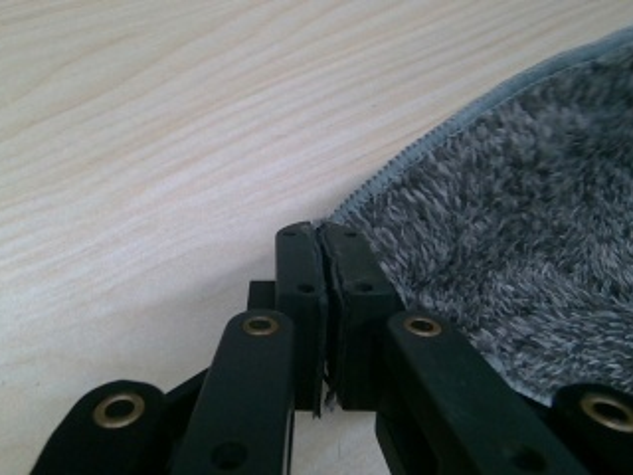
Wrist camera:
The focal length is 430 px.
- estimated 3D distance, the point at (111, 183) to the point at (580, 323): 177 millimetres.
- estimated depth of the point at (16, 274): 132 millimetres.
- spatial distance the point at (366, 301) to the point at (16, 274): 119 millimetres.
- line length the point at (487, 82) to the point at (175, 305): 183 millimetres.
